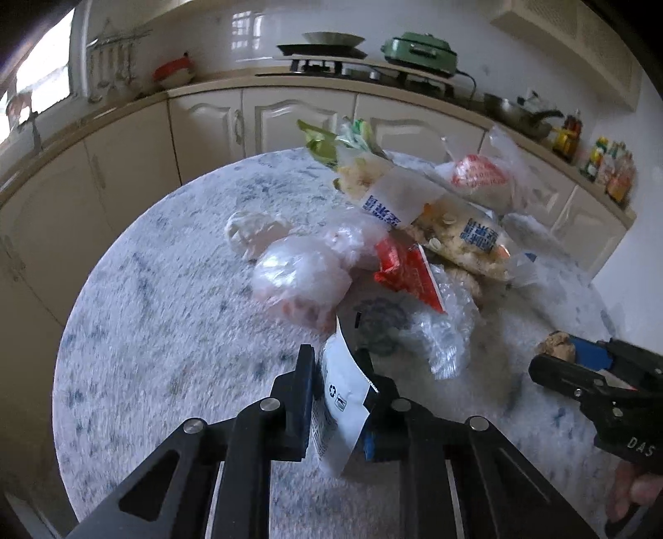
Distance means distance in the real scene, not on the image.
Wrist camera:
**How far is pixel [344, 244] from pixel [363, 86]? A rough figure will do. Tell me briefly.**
Roughly 72 cm.

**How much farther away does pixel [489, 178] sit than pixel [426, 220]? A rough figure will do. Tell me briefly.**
Around 4 cm deeper.

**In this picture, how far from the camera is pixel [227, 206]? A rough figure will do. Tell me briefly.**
That's 23 cm.

